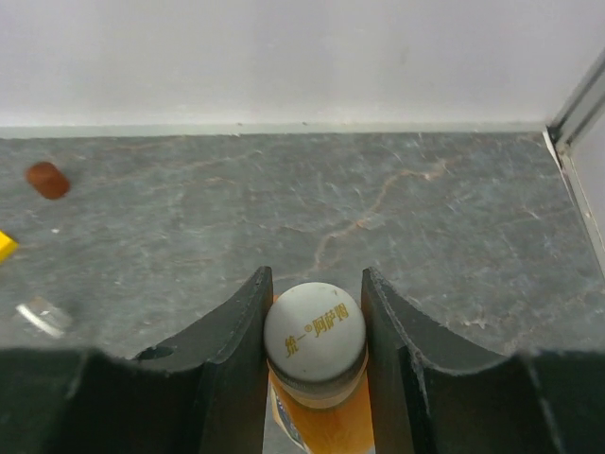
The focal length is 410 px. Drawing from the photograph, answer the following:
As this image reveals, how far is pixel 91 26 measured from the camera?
39.9 centimetres

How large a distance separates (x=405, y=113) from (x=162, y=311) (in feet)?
1.129

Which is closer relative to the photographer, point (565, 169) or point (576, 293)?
point (576, 293)

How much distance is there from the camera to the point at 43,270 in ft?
1.327

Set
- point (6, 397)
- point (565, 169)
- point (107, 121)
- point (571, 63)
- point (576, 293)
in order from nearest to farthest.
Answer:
point (6, 397), point (576, 293), point (571, 63), point (565, 169), point (107, 121)

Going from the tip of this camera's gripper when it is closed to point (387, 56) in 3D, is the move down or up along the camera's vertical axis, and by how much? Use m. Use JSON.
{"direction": "up", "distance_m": 0.194}

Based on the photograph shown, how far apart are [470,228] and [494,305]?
8.2 centimetres

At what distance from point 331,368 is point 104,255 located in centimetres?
36.2

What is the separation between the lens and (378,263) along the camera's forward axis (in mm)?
392

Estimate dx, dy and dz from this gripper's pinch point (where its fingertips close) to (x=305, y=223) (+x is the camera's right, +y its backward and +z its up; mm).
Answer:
(-2, -268, 21)

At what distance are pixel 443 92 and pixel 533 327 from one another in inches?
10.53

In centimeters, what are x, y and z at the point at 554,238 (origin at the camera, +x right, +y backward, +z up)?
(25.4, -39.7, -1.2)

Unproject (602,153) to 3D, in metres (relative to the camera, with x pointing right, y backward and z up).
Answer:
(0.331, -0.431, 0.081)

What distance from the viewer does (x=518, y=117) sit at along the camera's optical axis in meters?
0.480

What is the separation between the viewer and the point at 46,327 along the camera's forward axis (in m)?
0.327

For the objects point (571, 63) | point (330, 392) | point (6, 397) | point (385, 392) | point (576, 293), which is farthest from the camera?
point (571, 63)

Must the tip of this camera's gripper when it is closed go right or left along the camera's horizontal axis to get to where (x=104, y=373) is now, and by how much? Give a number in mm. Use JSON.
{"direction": "left", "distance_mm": 25}

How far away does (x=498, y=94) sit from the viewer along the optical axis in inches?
17.88

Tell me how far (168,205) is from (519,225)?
14.29 inches

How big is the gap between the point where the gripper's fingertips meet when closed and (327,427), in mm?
52

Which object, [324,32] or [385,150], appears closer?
[324,32]

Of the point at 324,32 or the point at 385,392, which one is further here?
the point at 324,32

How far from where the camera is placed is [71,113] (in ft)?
1.615

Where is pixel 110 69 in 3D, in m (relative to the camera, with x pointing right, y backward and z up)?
(-0.203, -0.441, 0.167)

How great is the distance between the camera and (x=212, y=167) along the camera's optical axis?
45.5 centimetres

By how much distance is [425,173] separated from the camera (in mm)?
440

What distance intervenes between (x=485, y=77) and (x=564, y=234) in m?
0.187
